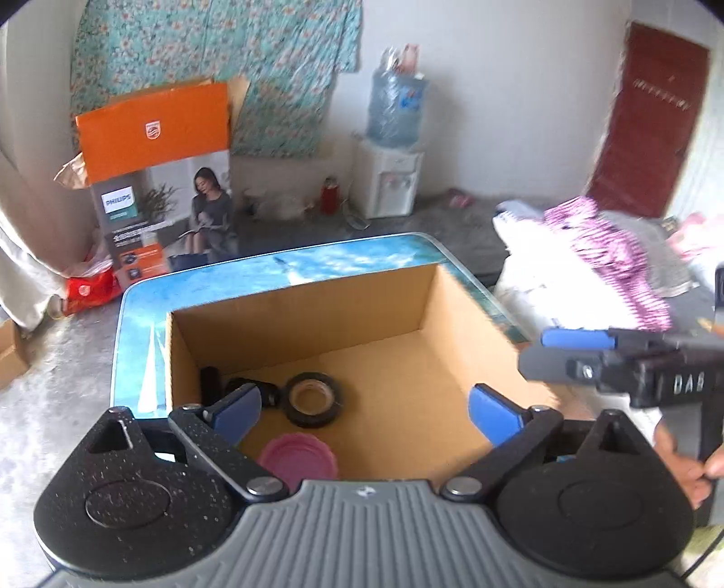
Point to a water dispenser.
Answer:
(391, 154)

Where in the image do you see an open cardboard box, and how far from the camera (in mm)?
(407, 307), 441 mm

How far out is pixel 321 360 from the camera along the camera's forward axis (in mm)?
421

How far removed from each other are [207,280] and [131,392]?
0.24 metres

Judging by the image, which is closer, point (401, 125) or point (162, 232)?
point (162, 232)

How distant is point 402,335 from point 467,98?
185.0 cm

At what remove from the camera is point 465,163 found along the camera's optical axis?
6.456 feet

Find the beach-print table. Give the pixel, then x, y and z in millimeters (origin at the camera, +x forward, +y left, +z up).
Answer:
[145, 317], at (440, 335, -12)

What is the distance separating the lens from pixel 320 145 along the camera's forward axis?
1608mm

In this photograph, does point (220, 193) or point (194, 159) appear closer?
point (194, 159)

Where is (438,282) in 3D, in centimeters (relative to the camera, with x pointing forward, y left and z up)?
(41.7, -9.3, 3.3)

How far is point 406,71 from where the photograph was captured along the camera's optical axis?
129.2 cm

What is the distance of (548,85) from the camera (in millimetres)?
1715

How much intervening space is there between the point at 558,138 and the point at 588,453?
2.80 meters

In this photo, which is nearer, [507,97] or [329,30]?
[329,30]

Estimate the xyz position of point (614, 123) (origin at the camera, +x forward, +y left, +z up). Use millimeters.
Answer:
(2001, -2190, 1632)

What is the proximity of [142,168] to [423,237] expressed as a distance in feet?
2.66

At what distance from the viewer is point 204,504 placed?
0.171 ft

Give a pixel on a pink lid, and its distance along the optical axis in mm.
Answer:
(298, 457), 309 mm

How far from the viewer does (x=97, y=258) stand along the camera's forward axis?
1033 mm

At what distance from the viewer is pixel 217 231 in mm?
1036
